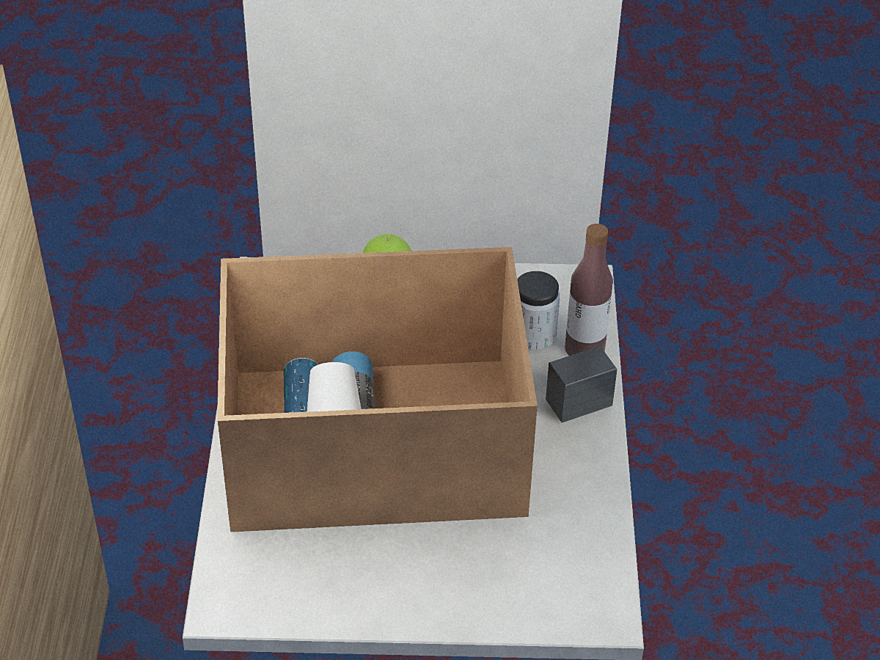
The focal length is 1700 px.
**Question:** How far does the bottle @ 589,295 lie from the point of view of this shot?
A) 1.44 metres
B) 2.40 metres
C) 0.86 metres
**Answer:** B) 2.40 metres

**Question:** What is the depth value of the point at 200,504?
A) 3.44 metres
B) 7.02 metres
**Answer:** A) 3.44 metres

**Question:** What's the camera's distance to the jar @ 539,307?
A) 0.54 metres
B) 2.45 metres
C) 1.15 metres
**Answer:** B) 2.45 metres

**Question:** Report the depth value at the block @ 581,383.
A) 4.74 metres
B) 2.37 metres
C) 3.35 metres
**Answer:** B) 2.37 metres

